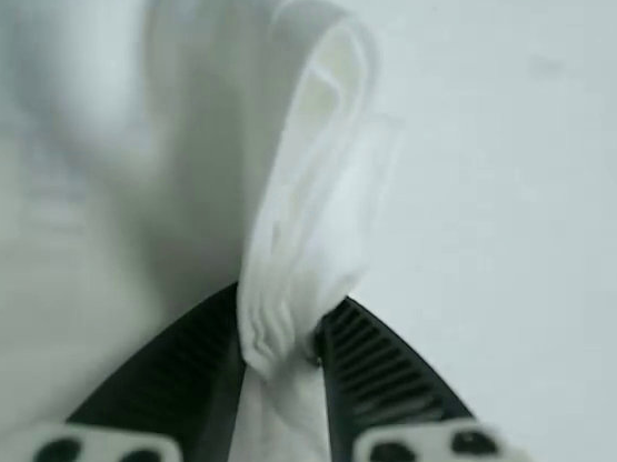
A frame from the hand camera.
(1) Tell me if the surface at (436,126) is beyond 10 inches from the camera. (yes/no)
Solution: No
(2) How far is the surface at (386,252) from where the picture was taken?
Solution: 6.0 inches
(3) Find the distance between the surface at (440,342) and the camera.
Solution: 6.2 inches
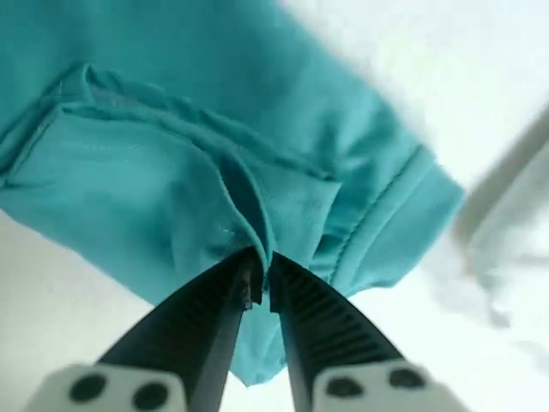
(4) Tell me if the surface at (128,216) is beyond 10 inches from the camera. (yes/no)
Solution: No
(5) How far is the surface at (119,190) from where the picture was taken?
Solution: 5.7 inches
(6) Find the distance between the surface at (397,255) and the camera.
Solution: 5.5 inches
